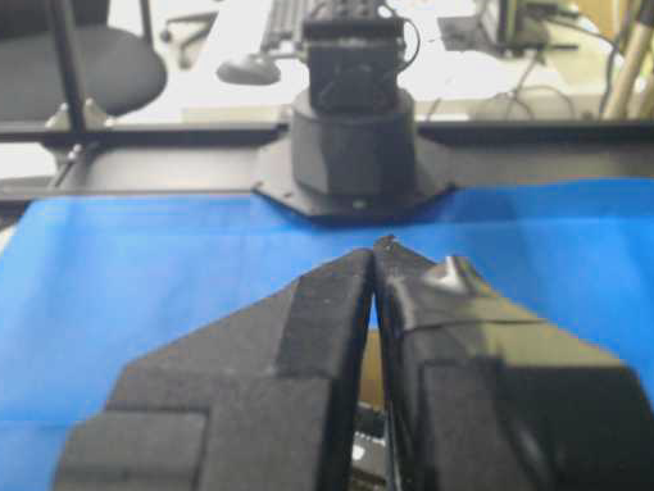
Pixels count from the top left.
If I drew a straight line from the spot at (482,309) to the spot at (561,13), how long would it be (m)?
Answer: roughly 1.410 metres
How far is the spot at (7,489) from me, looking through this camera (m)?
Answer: roughly 0.512 metres
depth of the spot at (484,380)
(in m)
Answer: roughly 0.090 metres
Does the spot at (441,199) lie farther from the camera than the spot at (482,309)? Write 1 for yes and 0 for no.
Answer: 1
